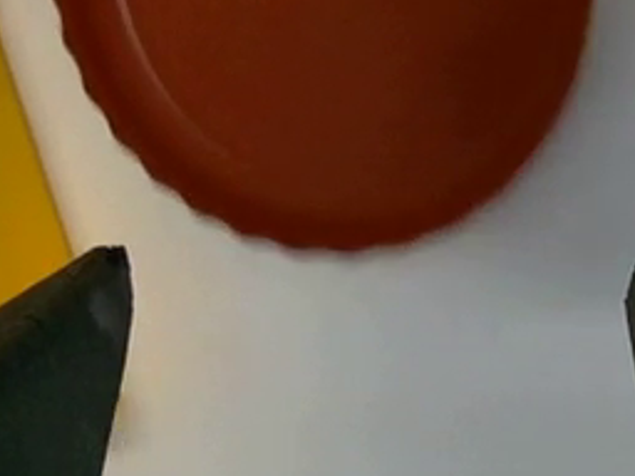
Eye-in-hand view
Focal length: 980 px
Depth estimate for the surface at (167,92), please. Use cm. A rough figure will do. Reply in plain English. Its depth is about 32 cm.
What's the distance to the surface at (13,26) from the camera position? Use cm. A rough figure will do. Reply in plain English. 34 cm or so.
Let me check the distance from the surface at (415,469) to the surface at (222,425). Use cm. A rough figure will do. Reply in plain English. Straight line: 8 cm.
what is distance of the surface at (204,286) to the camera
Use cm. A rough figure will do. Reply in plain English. About 35 cm.
